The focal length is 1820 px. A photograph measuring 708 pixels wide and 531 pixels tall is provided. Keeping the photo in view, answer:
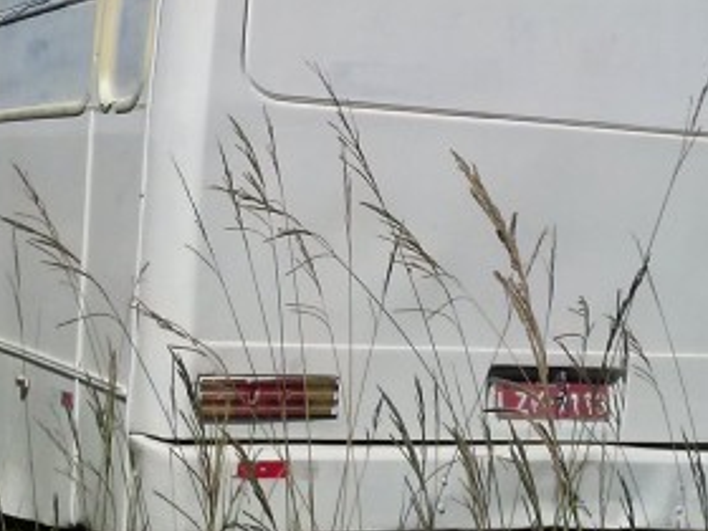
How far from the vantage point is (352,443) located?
5.25 meters

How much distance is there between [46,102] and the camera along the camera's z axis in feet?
20.7

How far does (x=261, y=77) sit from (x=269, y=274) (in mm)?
574

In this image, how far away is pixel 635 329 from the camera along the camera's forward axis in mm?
5732

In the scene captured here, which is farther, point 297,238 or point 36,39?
point 36,39

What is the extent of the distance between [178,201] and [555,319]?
130 centimetres

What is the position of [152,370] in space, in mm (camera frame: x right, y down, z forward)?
(-566, 295, 5139)

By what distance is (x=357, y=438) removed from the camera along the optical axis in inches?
209

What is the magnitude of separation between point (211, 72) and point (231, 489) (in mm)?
1244

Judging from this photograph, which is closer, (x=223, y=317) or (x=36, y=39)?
(x=223, y=317)

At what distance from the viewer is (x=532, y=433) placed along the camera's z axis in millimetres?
5521

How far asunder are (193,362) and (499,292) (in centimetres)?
102

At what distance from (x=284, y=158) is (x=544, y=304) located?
38.2 inches

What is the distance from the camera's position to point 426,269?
17.3 feet

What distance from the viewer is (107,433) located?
4221 millimetres

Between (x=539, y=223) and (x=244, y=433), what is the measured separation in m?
1.20

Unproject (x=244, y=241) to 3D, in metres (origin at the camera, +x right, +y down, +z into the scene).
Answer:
(-0.31, -0.07, 5.15)

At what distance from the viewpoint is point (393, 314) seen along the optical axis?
5373 mm

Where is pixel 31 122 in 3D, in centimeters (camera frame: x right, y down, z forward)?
(-115, -51, 647)

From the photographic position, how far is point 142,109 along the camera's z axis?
17.6 ft
